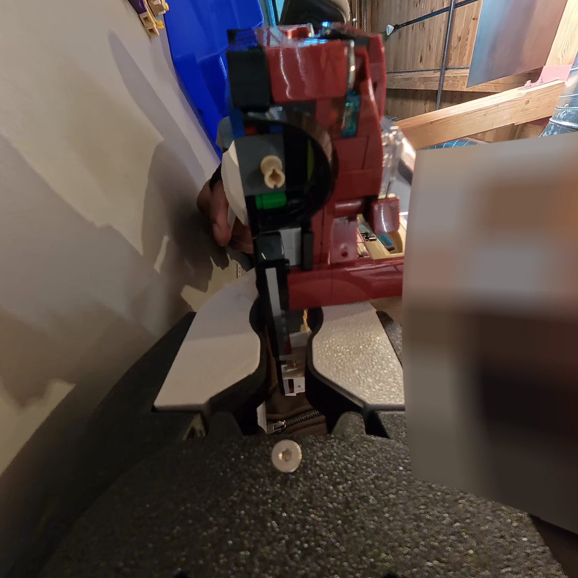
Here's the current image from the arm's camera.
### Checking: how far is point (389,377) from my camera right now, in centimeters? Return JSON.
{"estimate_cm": 7.0}

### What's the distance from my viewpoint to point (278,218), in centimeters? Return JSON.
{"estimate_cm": 7.9}

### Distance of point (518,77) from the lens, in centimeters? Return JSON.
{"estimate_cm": 184.7}

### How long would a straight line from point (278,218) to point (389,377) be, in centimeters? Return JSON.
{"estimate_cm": 5.8}

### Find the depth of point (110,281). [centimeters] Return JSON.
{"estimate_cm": 10.1}

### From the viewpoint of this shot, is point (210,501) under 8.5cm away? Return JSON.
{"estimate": true}

